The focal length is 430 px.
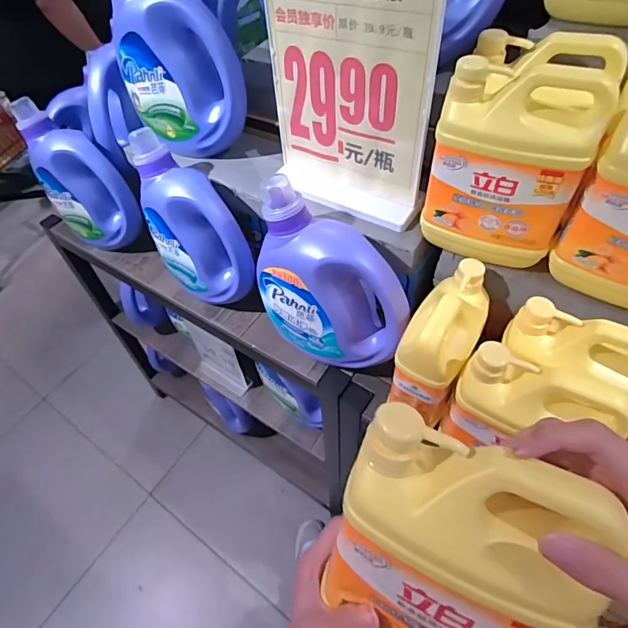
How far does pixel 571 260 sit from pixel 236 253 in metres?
0.432

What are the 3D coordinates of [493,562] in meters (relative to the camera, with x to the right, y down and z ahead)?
(0.098, 0.134, 0.262)

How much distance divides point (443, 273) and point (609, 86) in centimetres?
26.7

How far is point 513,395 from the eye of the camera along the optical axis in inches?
17.73

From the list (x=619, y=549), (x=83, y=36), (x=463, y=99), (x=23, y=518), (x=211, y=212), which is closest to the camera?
(x=619, y=549)

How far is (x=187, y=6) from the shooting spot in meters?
0.541

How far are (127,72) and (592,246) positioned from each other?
2.284 ft

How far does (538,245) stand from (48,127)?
83.8 cm

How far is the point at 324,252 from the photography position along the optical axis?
1.800 feet

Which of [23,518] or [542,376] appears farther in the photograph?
[23,518]

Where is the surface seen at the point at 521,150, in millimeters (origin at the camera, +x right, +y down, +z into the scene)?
(198, -160, 414)

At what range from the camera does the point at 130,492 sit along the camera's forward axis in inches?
58.61

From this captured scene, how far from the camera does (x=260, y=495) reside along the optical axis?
1.443 m

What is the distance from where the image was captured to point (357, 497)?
28.8 centimetres

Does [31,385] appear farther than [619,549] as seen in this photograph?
Yes

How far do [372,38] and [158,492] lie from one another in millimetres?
1488

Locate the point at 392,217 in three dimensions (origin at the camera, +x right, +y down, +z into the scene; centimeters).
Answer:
(11.8, -15.3, 66.1)

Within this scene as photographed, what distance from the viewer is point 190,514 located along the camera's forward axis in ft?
4.755

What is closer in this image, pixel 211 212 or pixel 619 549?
pixel 619 549

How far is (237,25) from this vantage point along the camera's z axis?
73.1 centimetres

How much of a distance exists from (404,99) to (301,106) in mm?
152

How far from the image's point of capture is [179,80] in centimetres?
60.5

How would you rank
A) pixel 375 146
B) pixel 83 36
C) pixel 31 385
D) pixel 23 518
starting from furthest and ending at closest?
pixel 31 385
pixel 23 518
pixel 83 36
pixel 375 146
